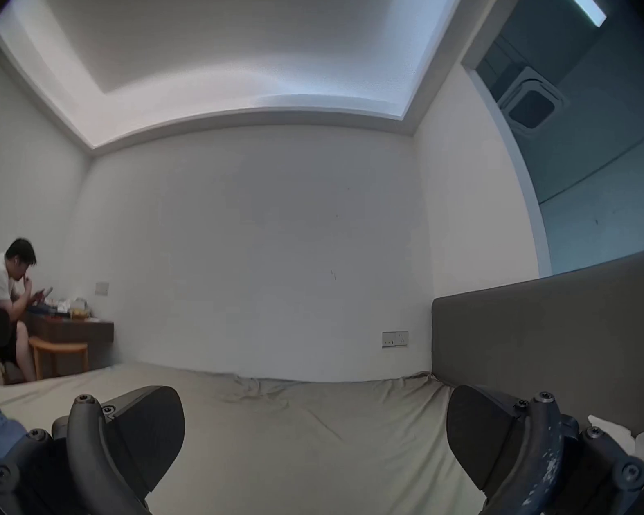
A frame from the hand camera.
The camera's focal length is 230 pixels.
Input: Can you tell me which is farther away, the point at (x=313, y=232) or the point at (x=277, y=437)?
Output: Looks like the point at (x=313, y=232).
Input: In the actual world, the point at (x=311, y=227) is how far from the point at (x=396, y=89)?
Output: About 1.48 m.
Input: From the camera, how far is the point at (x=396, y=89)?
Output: Approximately 1.64 m.
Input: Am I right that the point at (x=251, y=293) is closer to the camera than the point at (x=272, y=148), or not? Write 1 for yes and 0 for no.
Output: 1
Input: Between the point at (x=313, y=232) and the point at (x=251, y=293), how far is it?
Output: About 0.55 m apart.
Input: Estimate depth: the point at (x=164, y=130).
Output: Somewhere near 1.55 m.
